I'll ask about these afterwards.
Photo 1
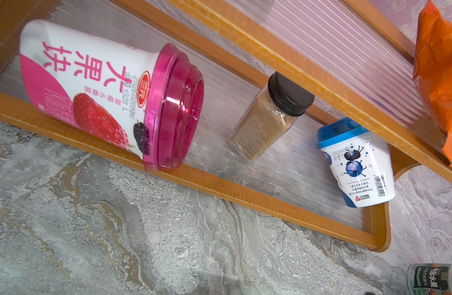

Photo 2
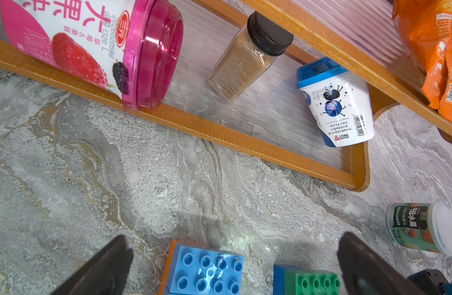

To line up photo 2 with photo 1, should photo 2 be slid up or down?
Down
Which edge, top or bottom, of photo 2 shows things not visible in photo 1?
Bottom
